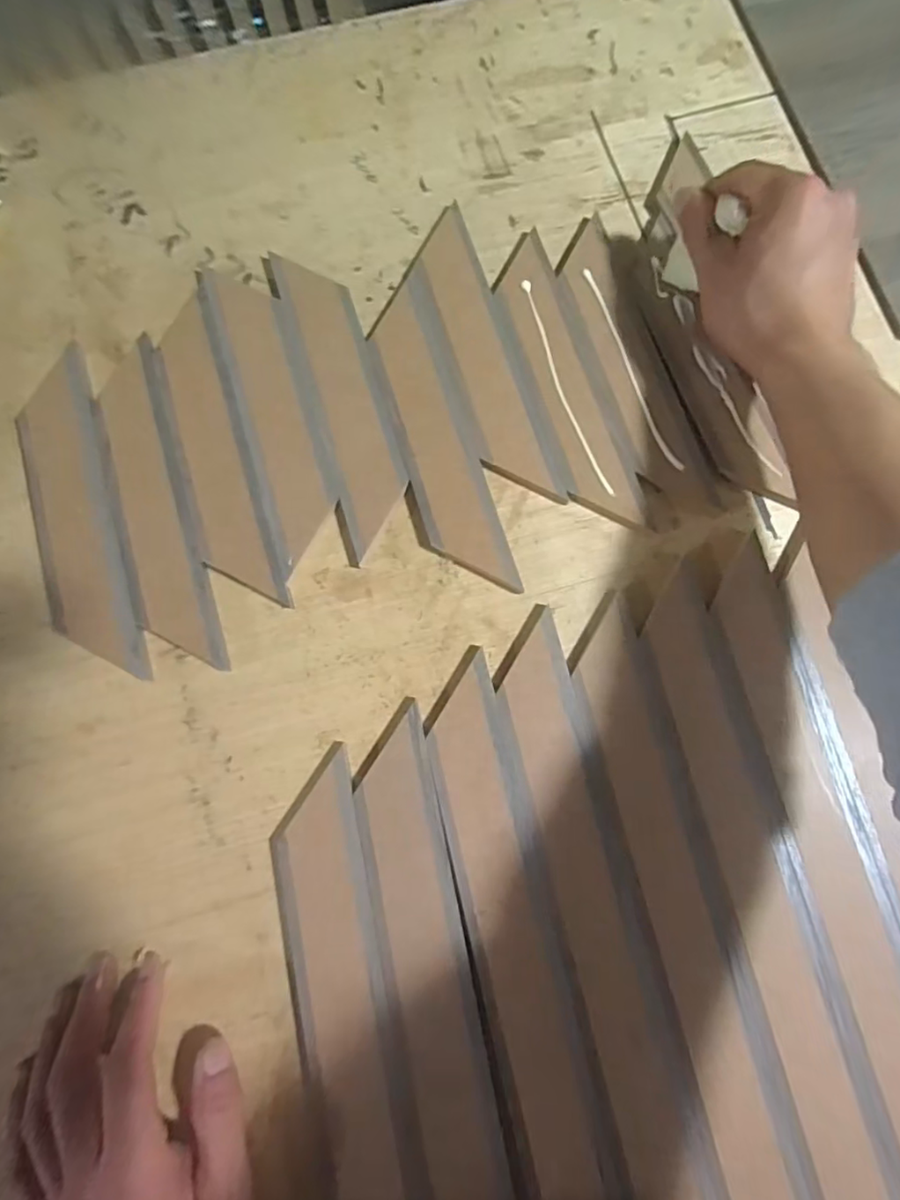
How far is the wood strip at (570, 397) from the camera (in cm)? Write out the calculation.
Edge pixels: (518, 240), (635, 528)
Actual size ≈ 20.0 cm
Size in pixels = √((635 − 518)² + (528 − 240)²) = 311 px
Focal length ≈ 570 px
Depth = focal length × actual size ÷ size in pixels = 570 × 20.0 ÷ 311 = 36.7 cm
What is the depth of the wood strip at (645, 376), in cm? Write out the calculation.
Edge pixels: (587, 217), (698, 516)
Actual size ≈ 20.3 cm
Size in pixels = √((698 − 587)² + (516 − 217)²) = 319 px
Depth = focal length × actual size ÷ size in pixels = 570 × 20.3 ÷ 319 = 36.3 cm
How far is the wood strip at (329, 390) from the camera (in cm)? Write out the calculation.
Edge pixels: (274, 255), (362, 561)
Actual size ≈ 20.7 cm
Size in pixels = √((362 − 274)² + (561 − 255)²) = 318 px
Depth = focal length × actual size ÷ size in pixels = 570 × 20.7 ÷ 318 = 37.1 cm
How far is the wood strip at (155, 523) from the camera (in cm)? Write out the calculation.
Edge pixels: (138, 339), (219, 670)
Actual size ≈ 20.7 cm
Size in pixels = √((219 − 138)² + (670 − 339)²) = 341 px
Depth = focal length × actual size ÷ size in pixels = 570 × 20.7 ÷ 341 = 34.6 cm
